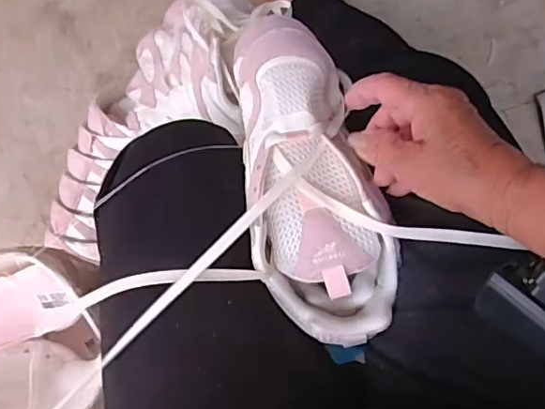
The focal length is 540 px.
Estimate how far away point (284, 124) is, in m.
0.362
